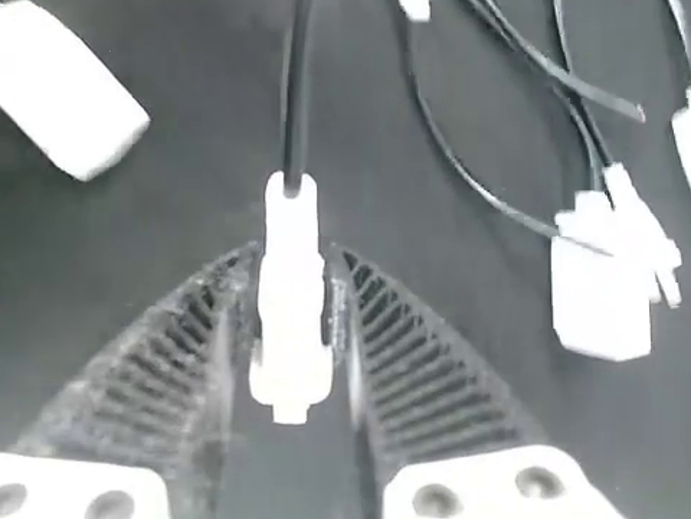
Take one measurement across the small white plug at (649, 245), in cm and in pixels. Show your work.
Actual size ≈ 6.1 cm
Endpoints: (609, 166), (679, 304)
Apparent size = √((679 − 609)² + (304 − 166)²) = 155 px
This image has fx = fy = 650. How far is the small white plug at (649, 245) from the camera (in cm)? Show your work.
Depth = focal length × actual size ÷ apparent size = 650 × 6.1 ÷ 155 = 25.6 cm
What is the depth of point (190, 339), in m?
0.103
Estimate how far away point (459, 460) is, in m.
0.079
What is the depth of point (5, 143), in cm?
22.3
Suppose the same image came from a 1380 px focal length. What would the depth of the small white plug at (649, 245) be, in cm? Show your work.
Depth = focal length × actual size ÷ apparent size = 1380 × 6.1 ÷ 155 = 54.3 cm
